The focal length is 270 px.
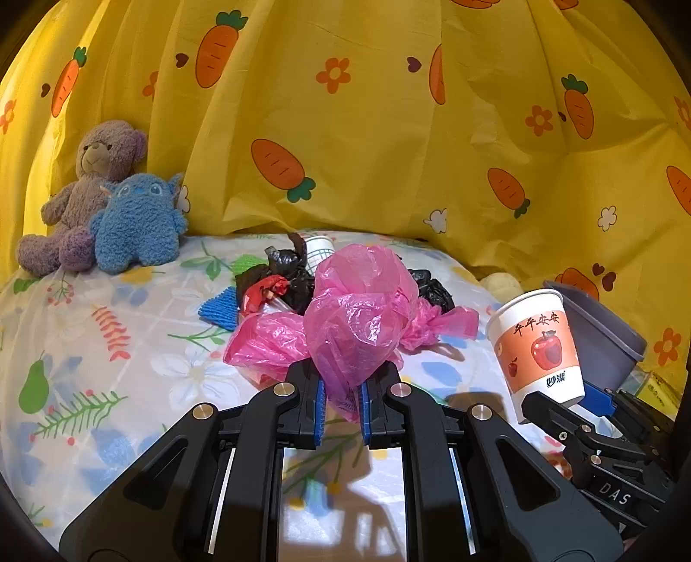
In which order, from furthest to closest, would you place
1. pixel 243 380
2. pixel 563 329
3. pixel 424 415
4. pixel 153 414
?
pixel 243 380, pixel 153 414, pixel 563 329, pixel 424 415

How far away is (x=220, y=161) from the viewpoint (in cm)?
38.4

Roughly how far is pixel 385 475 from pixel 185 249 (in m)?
0.462

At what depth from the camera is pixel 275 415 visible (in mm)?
67

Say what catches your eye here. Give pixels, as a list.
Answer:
- bed (108, 389)

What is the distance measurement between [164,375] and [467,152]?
68.0 cm

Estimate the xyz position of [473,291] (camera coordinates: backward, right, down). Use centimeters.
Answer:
(-43.3, 23.8, 2.8)

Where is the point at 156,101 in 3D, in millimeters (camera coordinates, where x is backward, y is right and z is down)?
(-327, -360, -337)

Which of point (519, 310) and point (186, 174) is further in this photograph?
point (186, 174)

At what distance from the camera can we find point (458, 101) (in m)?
0.455

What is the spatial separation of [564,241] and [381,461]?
0.703 meters

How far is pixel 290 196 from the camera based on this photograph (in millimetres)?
541

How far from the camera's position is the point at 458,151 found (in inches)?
19.68

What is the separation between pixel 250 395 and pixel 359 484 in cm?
12.0

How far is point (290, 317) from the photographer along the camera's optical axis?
0.127m

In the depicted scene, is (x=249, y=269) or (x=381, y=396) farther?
(x=249, y=269)

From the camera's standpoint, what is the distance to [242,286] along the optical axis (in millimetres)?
301

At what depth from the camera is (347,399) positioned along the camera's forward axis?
0.287 ft
